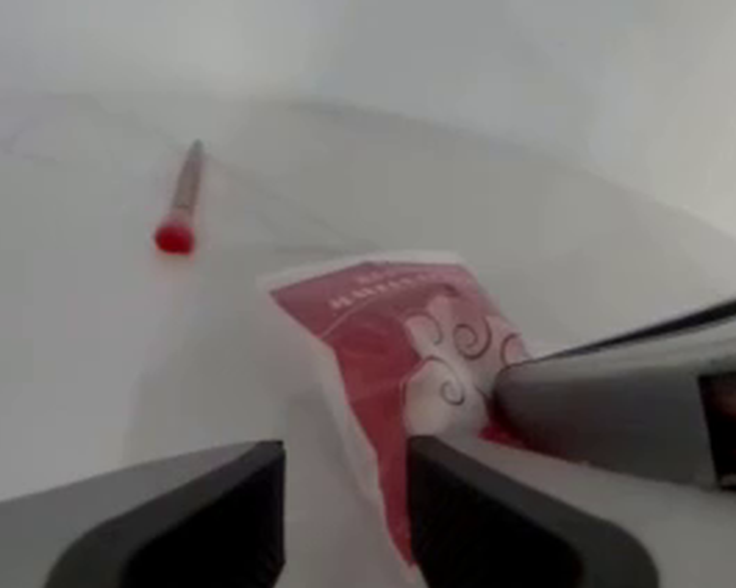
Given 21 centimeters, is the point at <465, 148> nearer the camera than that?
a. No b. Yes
a
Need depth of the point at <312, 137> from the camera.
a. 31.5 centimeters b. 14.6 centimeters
a
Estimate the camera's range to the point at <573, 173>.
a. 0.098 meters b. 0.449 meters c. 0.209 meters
b
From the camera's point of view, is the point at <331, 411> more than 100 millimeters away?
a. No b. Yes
b
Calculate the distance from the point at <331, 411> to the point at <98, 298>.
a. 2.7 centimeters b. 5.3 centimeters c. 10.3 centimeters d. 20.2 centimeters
c
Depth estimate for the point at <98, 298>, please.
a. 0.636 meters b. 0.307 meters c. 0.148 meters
c
